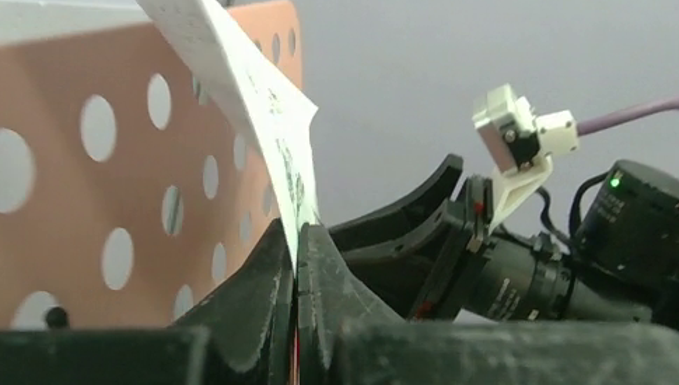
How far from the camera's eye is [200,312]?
8.7 cm

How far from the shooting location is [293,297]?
0.098 meters

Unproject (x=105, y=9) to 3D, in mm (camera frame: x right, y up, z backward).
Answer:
(-320, 251, -795)

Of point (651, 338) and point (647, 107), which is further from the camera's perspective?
point (647, 107)

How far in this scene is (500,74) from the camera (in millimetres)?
746

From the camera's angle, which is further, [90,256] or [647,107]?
[647,107]

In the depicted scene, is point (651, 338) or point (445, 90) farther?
point (445, 90)

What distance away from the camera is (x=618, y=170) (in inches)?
14.30

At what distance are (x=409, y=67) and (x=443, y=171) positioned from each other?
425 mm

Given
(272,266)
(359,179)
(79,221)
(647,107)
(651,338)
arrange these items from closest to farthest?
(651,338) < (272,266) < (79,221) < (647,107) < (359,179)

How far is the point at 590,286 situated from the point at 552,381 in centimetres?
36.5

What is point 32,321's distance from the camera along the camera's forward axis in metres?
0.143

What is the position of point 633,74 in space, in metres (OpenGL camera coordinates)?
(0.323, 0.130, -0.676)

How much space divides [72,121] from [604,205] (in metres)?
0.309

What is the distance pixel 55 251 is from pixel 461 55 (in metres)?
0.676

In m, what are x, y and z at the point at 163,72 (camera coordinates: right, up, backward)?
(-0.060, 0.041, -0.202)

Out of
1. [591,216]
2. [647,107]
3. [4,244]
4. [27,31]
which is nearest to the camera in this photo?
[4,244]

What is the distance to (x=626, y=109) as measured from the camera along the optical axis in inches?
27.04

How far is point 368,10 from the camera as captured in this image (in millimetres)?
801

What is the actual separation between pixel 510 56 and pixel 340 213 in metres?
0.320

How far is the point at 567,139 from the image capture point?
341 millimetres

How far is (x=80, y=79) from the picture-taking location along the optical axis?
159 millimetres
